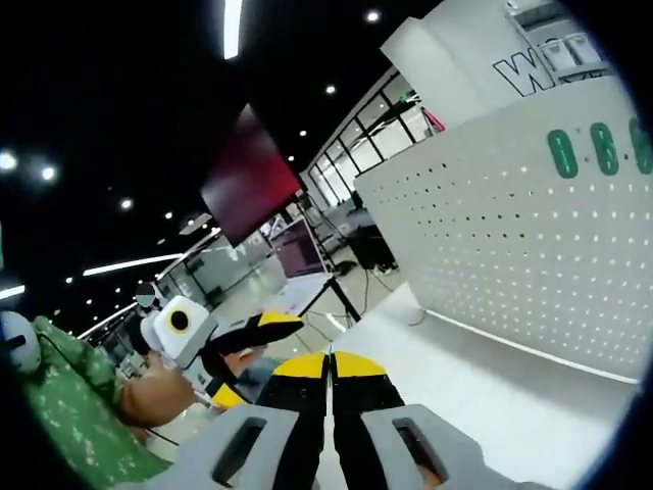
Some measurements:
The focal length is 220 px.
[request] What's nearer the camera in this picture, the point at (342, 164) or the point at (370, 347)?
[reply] the point at (370, 347)
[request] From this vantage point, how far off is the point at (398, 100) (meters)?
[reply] about 2.93 m
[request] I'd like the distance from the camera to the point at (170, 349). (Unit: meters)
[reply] about 0.17 m
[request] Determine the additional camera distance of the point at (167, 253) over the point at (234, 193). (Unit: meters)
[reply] about 4.24 m
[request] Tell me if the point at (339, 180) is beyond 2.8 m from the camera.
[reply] yep
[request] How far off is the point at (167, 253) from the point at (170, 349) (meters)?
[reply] about 6.64 m
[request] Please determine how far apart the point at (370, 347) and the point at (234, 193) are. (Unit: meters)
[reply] about 0.73 m
